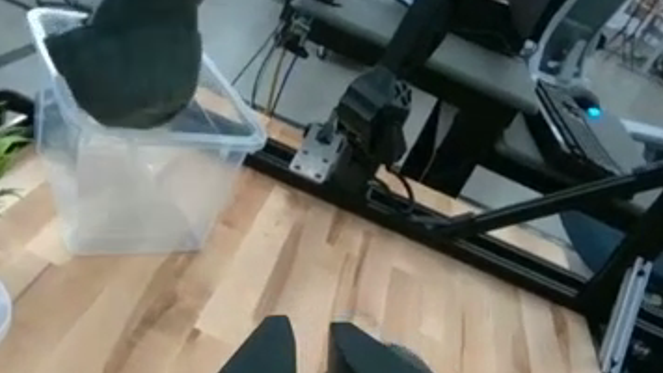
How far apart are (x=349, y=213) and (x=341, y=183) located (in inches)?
1.68

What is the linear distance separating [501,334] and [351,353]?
68.6 cm

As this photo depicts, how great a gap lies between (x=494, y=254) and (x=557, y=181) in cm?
28.8

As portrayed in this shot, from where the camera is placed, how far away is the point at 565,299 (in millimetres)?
841

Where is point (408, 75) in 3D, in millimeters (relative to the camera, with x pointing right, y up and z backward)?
(89, 131, -750)

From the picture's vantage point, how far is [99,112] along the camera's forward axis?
1.631 feet

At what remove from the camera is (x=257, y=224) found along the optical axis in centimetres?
71.2

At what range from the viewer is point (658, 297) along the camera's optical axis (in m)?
0.923

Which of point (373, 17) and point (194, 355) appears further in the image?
point (373, 17)

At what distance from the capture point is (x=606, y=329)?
2.692 ft

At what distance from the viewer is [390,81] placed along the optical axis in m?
0.754

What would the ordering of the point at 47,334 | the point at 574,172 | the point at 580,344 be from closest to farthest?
the point at 47,334 < the point at 580,344 < the point at 574,172

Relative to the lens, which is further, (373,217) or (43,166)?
(373,217)

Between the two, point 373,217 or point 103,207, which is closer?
point 103,207

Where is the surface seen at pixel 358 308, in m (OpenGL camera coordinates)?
(0.028, -0.134, -0.657)

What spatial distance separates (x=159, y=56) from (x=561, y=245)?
710 mm

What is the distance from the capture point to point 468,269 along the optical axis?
2.697 feet

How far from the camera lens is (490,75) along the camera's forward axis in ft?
3.659

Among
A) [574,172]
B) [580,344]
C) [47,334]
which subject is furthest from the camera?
[574,172]

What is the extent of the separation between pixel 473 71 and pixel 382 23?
0.181 metres

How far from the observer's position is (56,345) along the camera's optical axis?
17.91 inches

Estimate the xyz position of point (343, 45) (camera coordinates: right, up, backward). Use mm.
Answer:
(17, 240, -1071)

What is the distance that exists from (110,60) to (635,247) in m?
0.671
